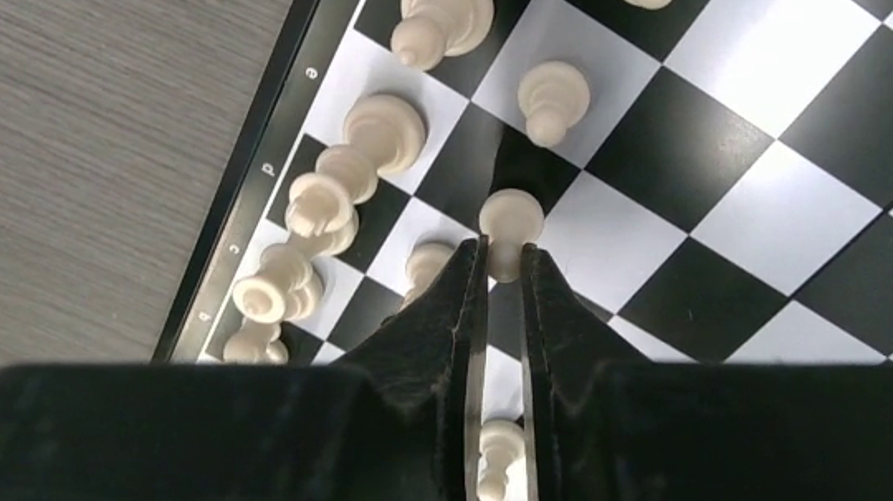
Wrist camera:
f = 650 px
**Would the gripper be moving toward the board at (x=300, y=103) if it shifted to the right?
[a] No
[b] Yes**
[a]

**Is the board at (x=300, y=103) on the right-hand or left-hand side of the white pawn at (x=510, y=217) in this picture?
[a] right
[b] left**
[b]

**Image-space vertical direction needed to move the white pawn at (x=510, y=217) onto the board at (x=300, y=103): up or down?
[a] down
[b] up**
[b]

